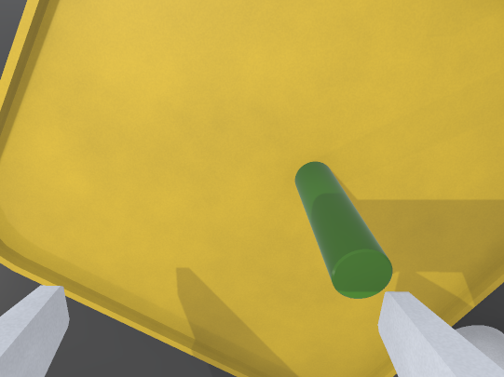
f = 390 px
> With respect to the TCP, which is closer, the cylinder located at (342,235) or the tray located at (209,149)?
If you compare the cylinder located at (342,235) and the tray located at (209,149), the one nearest the gripper jaws is the cylinder.
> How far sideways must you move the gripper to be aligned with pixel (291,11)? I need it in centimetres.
Measured sideways from the fingers, the position of pixel (291,11) is 2.6 cm right.
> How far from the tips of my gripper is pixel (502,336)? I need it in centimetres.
Measured at the fingertips, my distance to pixel (502,336) is 19.1 cm.
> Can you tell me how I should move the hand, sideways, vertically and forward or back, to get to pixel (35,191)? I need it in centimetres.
Relative to the gripper's fingertips, pixel (35,191) is positioned 9.5 cm left, 0.7 cm up and 8.2 cm forward.
